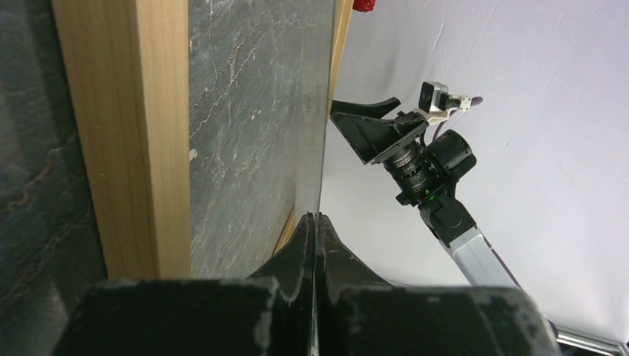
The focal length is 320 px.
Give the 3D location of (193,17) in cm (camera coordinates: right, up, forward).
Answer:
(-3.7, 4.7, 9.3)

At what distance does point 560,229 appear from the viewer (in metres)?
0.72

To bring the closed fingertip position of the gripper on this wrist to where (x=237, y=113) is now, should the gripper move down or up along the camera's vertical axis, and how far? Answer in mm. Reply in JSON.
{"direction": "up", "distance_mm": 49}

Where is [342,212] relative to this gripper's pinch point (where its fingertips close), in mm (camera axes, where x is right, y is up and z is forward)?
(59, -66, 675)

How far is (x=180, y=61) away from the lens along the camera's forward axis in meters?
0.06

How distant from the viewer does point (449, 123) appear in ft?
2.12

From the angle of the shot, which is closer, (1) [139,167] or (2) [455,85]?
(1) [139,167]

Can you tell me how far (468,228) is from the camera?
0.49 metres

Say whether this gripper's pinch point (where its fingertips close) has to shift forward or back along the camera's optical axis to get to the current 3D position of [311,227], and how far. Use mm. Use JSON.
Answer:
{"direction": "back", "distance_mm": 28}

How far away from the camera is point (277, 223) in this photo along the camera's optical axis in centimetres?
35.2

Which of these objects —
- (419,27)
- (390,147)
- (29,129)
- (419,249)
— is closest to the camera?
(29,129)

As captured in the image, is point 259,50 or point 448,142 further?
point 448,142

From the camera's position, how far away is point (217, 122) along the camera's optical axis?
0.424 feet

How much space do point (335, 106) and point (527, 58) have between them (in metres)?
0.36

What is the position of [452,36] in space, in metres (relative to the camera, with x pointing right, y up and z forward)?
(0.235, 0.253, 0.565)

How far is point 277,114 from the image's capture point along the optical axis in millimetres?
226

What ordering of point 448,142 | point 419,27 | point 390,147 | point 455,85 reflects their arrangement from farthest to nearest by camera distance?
point 455,85
point 419,27
point 448,142
point 390,147

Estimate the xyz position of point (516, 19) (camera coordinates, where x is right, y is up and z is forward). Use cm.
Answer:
(33.0, 26.8, 53.3)

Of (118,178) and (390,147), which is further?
(390,147)

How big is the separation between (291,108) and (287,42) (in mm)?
72

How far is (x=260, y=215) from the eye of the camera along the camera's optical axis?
254mm

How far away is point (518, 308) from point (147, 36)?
0.06m

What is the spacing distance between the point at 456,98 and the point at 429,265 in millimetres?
535

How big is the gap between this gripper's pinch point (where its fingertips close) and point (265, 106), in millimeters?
81

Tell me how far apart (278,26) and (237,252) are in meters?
0.14

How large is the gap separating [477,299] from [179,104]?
61 mm

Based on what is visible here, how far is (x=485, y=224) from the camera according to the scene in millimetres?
756
